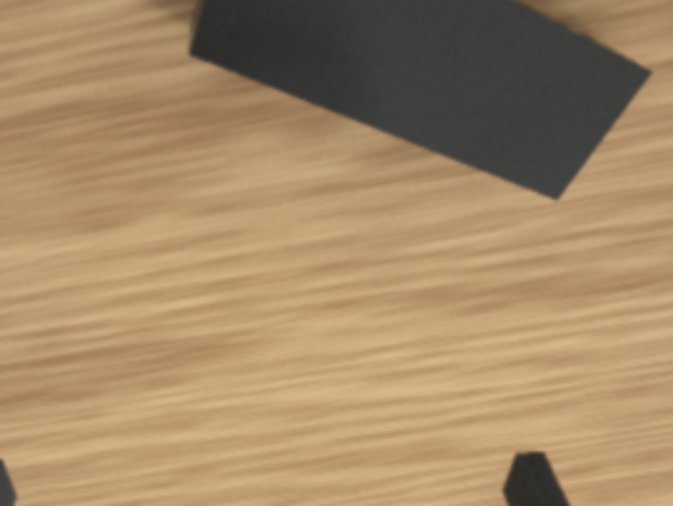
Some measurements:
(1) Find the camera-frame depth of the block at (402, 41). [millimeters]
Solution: 151mm
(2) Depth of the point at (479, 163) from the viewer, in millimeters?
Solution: 169mm
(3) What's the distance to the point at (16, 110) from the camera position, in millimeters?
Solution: 163mm
